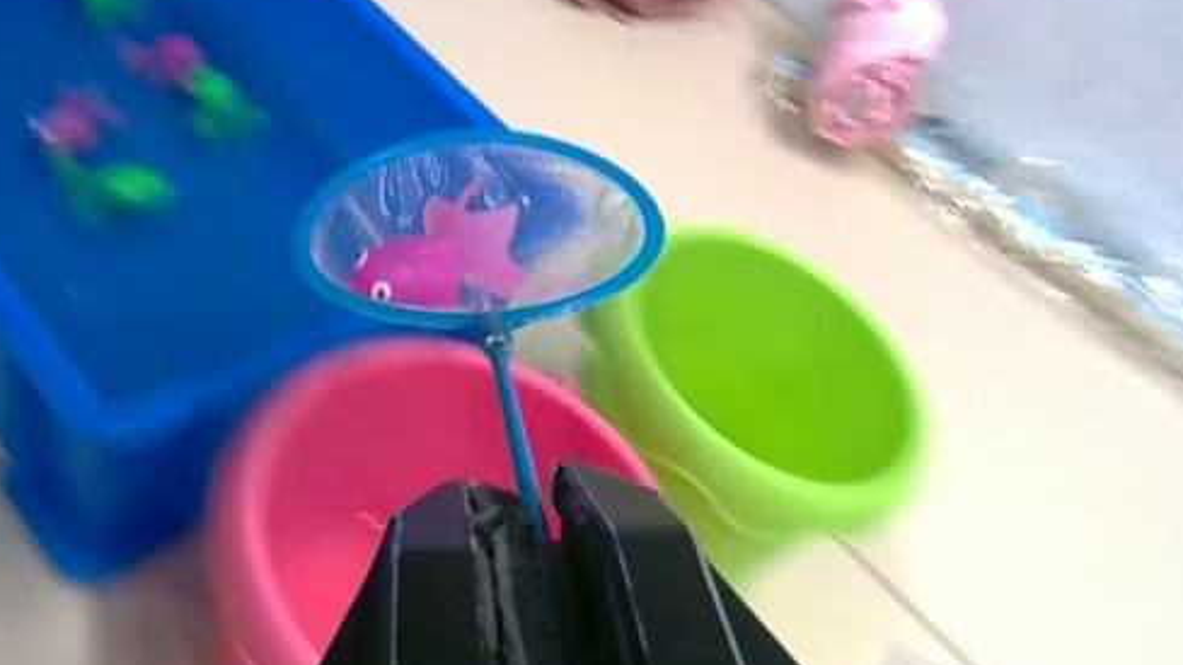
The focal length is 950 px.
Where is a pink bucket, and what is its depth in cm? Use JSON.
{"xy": [376, 405], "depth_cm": 24.7}
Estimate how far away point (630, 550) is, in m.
0.072
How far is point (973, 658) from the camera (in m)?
0.377
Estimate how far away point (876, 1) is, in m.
0.579
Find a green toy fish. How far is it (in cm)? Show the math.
Pixel: (226, 114)
Edge pixels: (189, 76), (244, 135)
Apparent size = √((244 − 189)² + (135 − 76)²) = 81 px
Actual size ≈ 3.2 cm
Depth = focal length × actual size ÷ apparent size = 950 × 3.2 ÷ 81 = 37.5 cm
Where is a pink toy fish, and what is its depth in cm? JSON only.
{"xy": [68, 126], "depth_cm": 33.7}
